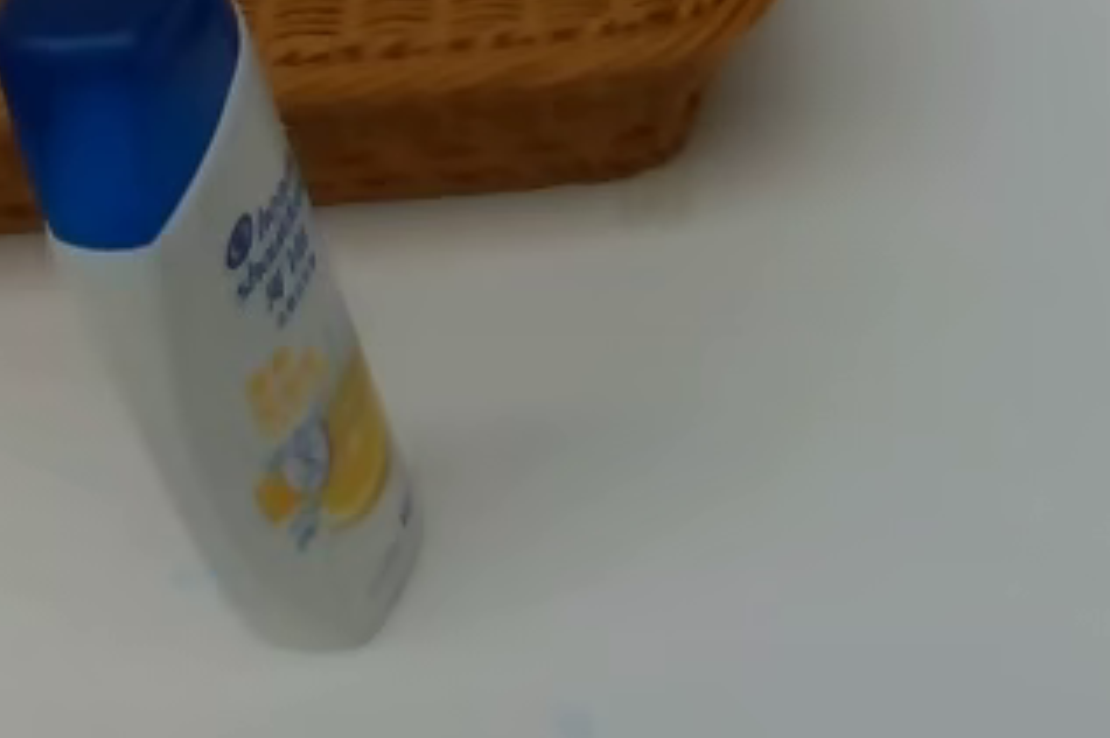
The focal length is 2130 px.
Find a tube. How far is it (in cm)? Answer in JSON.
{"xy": [218, 281], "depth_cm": 38.8}
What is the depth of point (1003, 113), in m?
0.589
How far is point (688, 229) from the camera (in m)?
0.566
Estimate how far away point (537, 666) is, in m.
0.470
